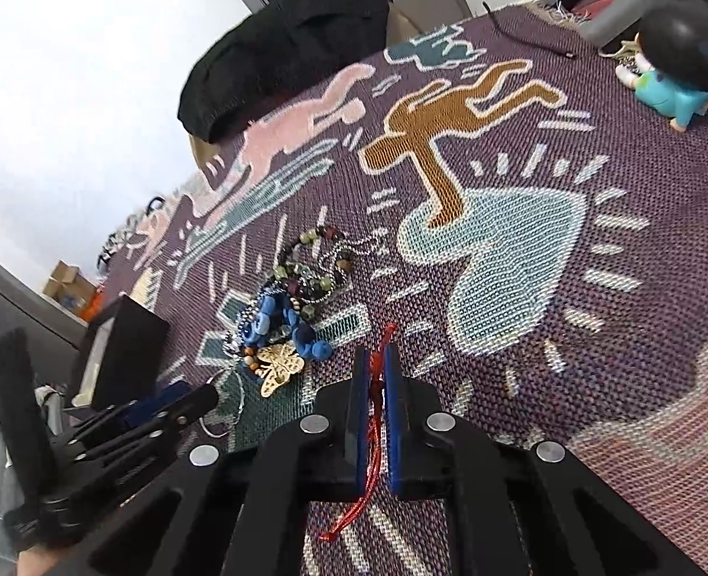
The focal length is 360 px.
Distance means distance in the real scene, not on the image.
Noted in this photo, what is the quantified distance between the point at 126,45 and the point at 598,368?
77.04 inches

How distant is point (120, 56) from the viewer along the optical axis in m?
1.154

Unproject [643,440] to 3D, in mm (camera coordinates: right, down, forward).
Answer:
(110, 62, 93)

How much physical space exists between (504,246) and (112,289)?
60.0 cm

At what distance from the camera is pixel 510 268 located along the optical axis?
17.0 centimetres

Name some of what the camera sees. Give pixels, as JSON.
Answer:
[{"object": "red string bracelet", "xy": [366, 496]}]

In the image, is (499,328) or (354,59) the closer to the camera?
(499,328)

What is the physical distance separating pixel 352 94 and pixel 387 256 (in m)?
0.275

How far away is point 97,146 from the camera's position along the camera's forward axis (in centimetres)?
145.5

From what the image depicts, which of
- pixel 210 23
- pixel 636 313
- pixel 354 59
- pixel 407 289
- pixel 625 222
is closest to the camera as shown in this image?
pixel 636 313

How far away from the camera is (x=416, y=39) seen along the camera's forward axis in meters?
0.367

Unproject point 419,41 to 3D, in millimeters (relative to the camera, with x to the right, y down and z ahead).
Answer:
(80, -310, 363)

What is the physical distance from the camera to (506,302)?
0.526 ft

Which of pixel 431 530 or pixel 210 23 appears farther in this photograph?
pixel 210 23

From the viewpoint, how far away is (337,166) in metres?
0.310

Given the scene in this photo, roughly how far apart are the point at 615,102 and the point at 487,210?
5.55 inches

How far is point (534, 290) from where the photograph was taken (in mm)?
154

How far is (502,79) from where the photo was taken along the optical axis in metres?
0.254
